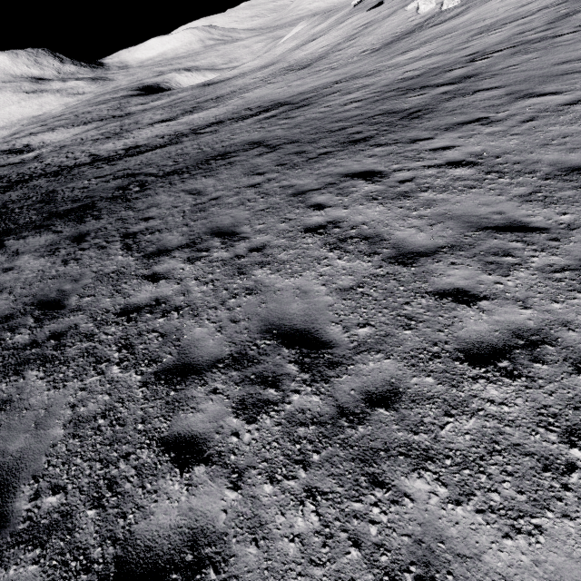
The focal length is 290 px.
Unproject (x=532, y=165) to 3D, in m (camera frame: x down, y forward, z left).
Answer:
(-2.71, 6.31, -5.26)

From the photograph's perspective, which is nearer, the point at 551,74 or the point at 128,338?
the point at 128,338

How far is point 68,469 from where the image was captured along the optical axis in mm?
3410

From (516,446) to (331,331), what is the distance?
7.45 ft

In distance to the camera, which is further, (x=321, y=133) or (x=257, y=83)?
(x=257, y=83)

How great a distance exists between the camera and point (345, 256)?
17.9 feet

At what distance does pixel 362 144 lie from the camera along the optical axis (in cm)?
989

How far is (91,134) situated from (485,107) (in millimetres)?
60989

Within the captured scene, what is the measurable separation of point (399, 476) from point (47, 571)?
338 centimetres

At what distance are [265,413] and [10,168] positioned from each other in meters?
52.1

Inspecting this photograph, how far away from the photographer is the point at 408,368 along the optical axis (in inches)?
138

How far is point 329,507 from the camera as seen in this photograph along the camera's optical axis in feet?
8.66

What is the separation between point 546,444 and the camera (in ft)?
8.78

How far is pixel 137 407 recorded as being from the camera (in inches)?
153

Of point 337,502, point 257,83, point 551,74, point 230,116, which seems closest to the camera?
point 337,502

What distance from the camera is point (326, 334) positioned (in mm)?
4156

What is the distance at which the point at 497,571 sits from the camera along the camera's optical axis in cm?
217

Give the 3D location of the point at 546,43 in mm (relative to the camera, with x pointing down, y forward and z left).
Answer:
(-10578, 12422, -10966)

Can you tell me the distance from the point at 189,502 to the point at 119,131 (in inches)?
2162

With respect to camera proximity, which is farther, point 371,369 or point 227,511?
point 371,369

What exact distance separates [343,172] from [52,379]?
27.0ft

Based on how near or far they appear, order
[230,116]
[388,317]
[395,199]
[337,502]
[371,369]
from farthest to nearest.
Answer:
1. [230,116]
2. [395,199]
3. [388,317]
4. [371,369]
5. [337,502]

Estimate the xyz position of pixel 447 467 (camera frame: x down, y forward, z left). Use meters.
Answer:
(1.64, 2.69, -1.45)
